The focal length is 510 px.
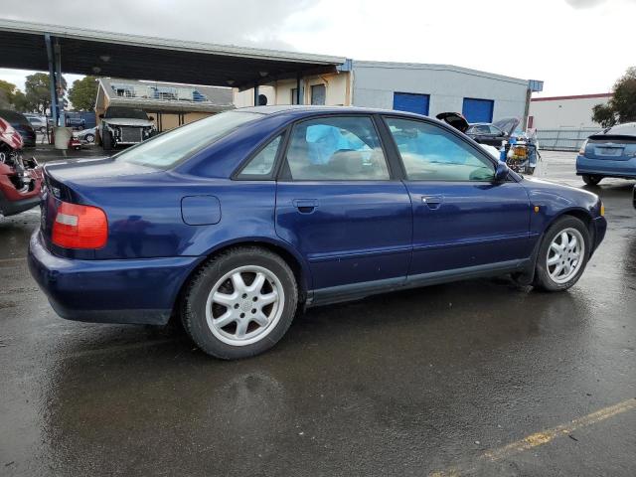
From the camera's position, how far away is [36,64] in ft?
77.0

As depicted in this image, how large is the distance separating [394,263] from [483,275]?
3.21 ft

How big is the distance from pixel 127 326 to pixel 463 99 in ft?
75.1

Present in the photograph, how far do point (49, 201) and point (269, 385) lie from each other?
1673 mm

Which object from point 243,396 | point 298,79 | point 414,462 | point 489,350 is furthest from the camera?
point 298,79

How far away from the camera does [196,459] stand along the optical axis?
2.26m

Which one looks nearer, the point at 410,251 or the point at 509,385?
the point at 509,385

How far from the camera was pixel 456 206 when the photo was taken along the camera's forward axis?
381 cm

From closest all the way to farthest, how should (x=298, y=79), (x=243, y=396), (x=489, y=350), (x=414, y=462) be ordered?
(x=414, y=462) → (x=243, y=396) → (x=489, y=350) → (x=298, y=79)

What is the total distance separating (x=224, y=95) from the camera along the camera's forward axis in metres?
48.9

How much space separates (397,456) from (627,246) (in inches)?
223

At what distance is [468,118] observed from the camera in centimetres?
2444

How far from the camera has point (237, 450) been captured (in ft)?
7.64

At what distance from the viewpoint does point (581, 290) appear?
4777mm

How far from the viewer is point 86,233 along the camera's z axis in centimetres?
272

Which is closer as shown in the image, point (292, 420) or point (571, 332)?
point (292, 420)

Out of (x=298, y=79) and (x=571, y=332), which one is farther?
(x=298, y=79)

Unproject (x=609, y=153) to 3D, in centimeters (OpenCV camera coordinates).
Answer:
(669, -195, 1178)

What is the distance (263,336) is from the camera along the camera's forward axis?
3252 mm

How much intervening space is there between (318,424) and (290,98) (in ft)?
80.4

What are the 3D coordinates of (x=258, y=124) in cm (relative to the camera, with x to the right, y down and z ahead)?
(-38, -73, 329)

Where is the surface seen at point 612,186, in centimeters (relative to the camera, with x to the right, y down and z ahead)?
(769, -136, 1340)

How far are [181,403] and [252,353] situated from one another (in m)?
0.63
